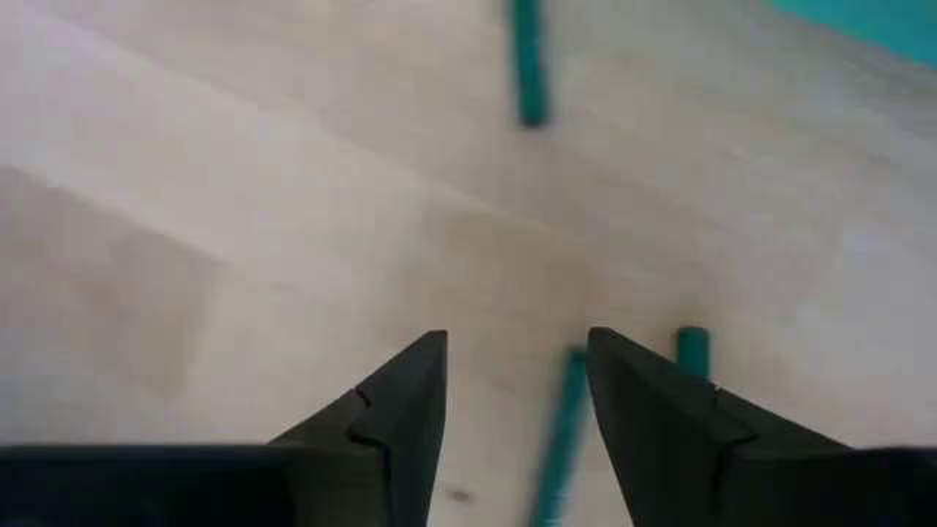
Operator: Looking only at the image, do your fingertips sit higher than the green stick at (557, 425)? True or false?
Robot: true
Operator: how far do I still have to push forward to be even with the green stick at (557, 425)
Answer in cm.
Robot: 0.7 centimetres
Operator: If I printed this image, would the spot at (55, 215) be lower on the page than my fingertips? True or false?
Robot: false
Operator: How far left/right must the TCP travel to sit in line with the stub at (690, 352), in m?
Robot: right 0.045 metres
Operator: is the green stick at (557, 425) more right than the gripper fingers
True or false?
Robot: true
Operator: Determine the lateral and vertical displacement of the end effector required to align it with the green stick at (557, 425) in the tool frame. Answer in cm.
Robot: right 1.2 centimetres and down 2.8 centimetres
